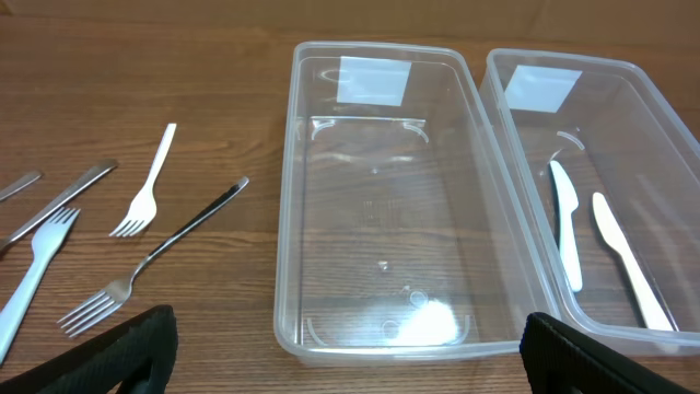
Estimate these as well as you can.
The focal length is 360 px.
<question>Along the tool's pointing axis, how far past the tip is the white fork near (142, 209)?</question>
<answer>About 24.1cm.</answer>
<question>What distance lies between the pale silvery utensil handle near (567, 239) and the tips of the gripper?</question>
<answer>approx 35.8cm</answer>
<question>Would the gripper still be short of the metal handle near (217, 204) after advancing 60cm in the direction it points? Return a boolean.</question>
<answer>false</answer>
<question>How should I move, left or right, to get my gripper in line with the metal handle near (217, 204)?</question>
<answer>Left, that's it.</answer>
